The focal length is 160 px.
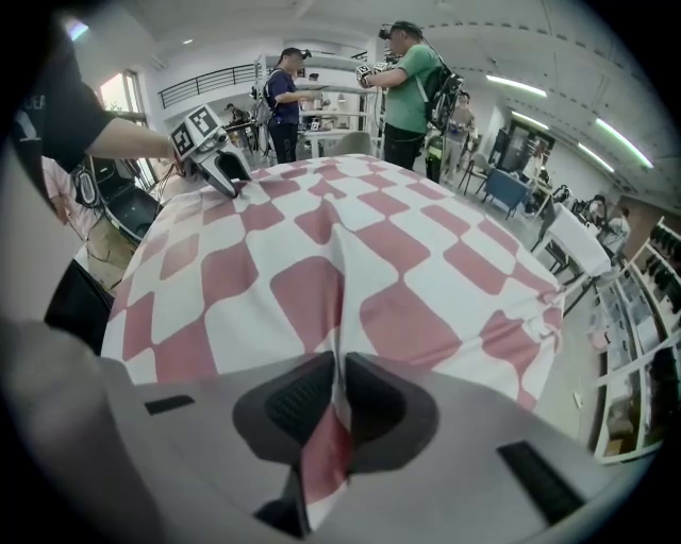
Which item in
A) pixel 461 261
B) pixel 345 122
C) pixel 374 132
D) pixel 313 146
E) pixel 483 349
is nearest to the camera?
pixel 483 349

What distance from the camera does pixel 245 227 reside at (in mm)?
222

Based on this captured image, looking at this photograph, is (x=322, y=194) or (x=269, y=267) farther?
(x=322, y=194)

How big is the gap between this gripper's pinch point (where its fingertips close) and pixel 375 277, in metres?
0.089

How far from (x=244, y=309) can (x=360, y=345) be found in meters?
0.117

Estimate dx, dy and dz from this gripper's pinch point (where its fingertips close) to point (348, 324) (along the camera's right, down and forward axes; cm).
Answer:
(1.3, -0.6, 3.2)

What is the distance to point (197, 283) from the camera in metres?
0.158

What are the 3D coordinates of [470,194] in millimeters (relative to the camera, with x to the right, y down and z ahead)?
(2484, -1484, 2424)

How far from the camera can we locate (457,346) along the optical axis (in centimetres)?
12.2

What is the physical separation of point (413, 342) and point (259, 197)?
13.94 inches

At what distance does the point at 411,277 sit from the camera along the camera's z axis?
171 millimetres

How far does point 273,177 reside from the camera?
1.153 ft

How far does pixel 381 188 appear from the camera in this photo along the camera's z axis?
314 millimetres

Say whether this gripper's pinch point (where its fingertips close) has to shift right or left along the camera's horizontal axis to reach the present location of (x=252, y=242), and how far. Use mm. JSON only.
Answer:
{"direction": "left", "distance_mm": 115}

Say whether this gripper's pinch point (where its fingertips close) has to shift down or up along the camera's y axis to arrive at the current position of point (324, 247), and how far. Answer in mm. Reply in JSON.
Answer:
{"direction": "up", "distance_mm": 83}

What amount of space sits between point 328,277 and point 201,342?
0.472ft

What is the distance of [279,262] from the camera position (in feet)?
0.584

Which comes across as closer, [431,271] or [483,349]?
[483,349]

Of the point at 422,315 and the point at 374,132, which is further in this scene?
the point at 374,132

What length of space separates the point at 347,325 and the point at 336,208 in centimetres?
18.7

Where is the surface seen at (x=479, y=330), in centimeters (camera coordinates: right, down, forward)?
(14.1, 6.1, 12.9)

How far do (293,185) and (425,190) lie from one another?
29.8cm

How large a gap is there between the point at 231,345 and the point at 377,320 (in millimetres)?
135

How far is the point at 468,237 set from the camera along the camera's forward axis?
0.222 metres

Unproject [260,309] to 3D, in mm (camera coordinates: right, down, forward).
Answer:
(-79, 37, 142)

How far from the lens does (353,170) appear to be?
0.383m

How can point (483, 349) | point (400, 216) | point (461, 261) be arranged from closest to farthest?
1. point (483, 349)
2. point (461, 261)
3. point (400, 216)
